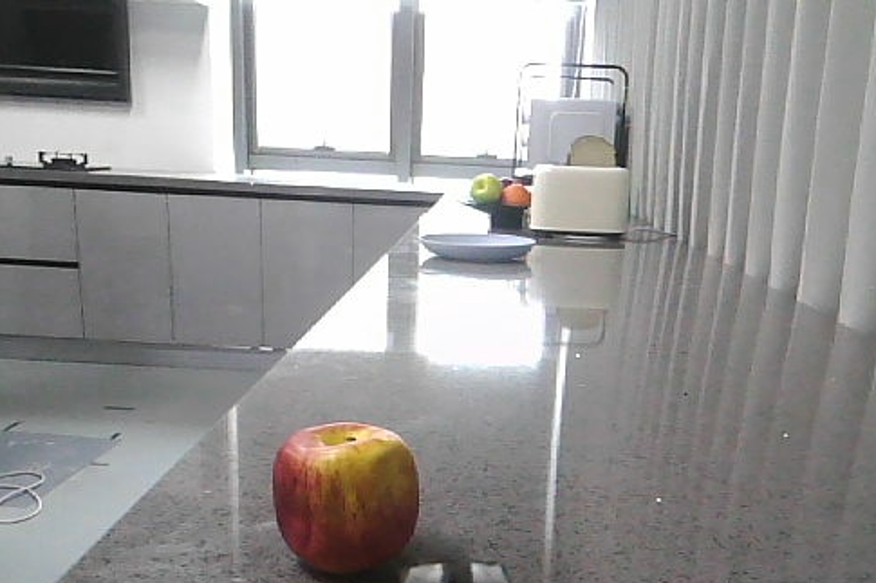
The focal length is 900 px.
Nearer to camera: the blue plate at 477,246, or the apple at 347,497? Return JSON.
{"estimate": "apple"}

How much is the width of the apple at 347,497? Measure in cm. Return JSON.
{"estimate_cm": 7.0}

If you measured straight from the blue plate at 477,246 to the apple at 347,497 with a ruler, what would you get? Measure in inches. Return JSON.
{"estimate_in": 49.5}

